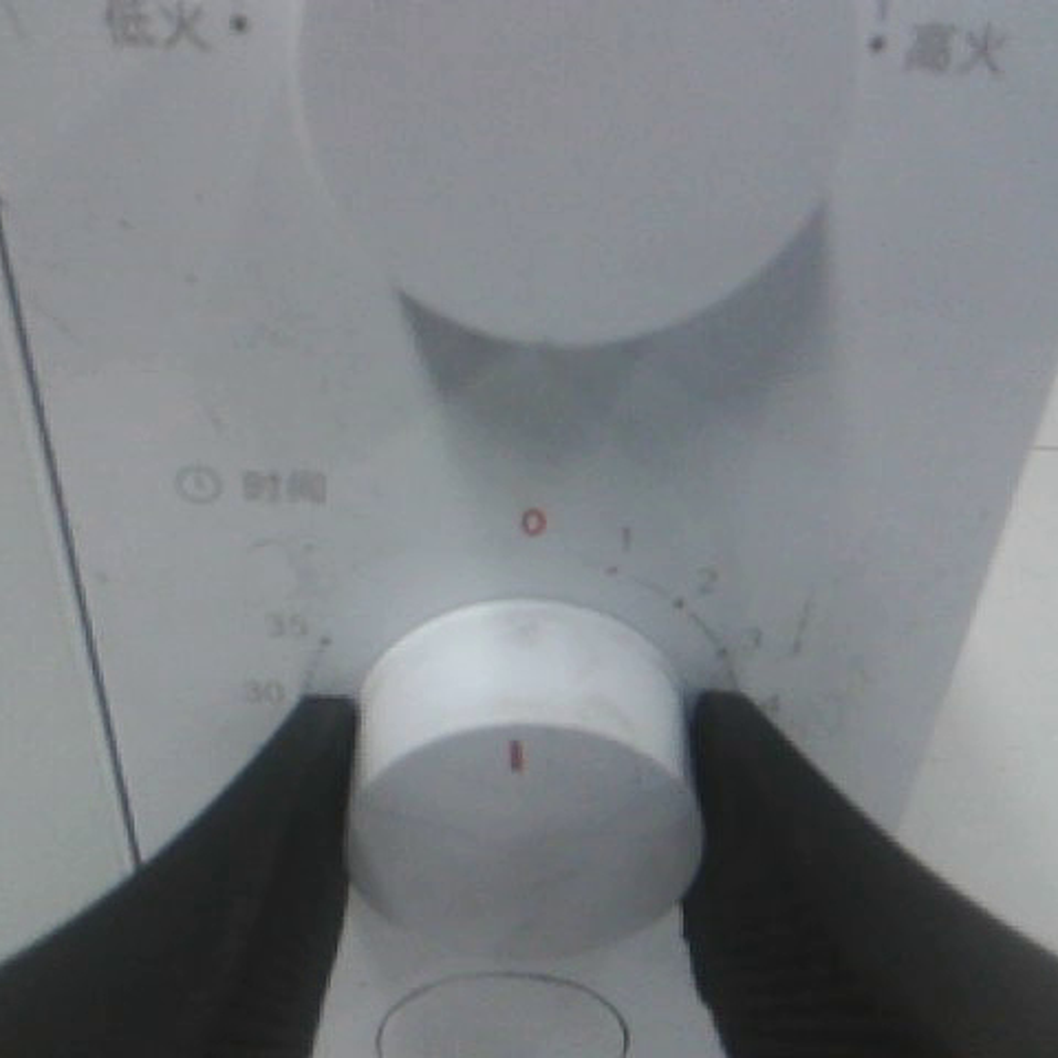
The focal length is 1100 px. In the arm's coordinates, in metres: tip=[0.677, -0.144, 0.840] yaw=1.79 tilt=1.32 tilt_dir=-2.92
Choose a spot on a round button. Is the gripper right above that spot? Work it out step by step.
Round button: at (501, 1026)
Spot straight below the gripper: (512, 771)
Gap right in the picture ≈ -0.001 m
Gap up in the picture ≈ 0.003 m
Picture right, in the arm's axes = (cos(yaw), sin(yaw)) = (cos(1.79), sin(1.79)) = (-0.217, 0.976)
Picture up, in the arm's axes = (-sin(yaw), cos(yaw)) = (-0.976, -0.217)
Move = gap right × picture right + gap up × picture up = -0.001 × (-0.217, 0.976) + 0.003 × (-0.976, -0.217) = (-0.003, -0.002) m
New position = tip + move = (0.677, -0.144) + (-0.003, -0.002) = (0.674, -0.146) m
Distance to move = √((-0.003)² + (-0.002)²) = 0.004 m
Lined up (within 0.02 m)? 0.004 < 0.02, so yes
